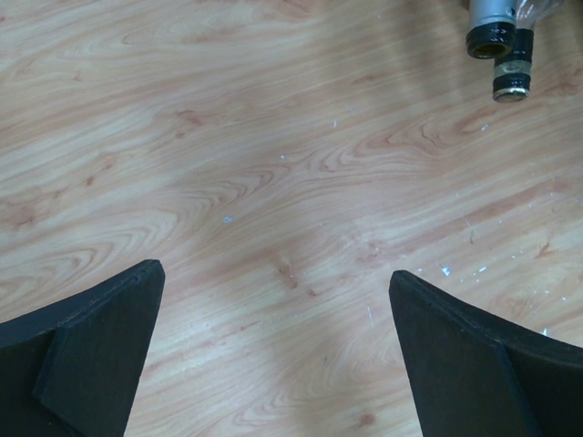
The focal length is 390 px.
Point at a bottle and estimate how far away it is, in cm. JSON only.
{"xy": [490, 35], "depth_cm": 24.7}
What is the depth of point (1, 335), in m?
0.076
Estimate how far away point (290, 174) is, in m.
0.397
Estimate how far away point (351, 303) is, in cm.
40.0
